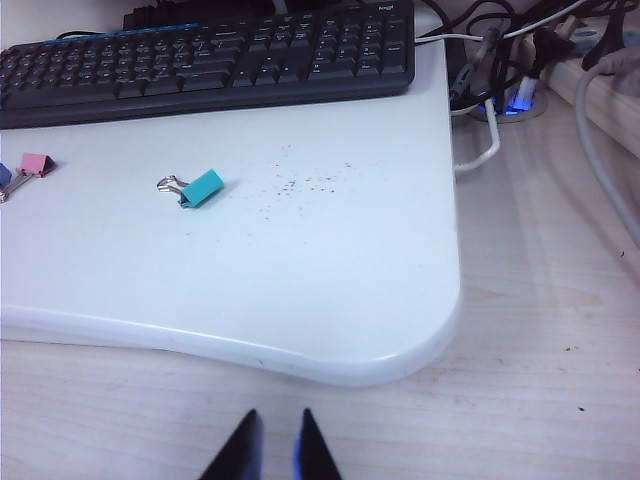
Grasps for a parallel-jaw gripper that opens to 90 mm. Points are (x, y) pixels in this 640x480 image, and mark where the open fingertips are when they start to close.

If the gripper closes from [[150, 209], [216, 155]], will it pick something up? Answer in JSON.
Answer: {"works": false, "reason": "misses"}

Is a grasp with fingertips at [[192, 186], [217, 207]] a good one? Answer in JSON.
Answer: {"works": true}

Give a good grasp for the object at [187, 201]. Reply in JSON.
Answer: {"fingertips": [[169, 226], [235, 167]]}

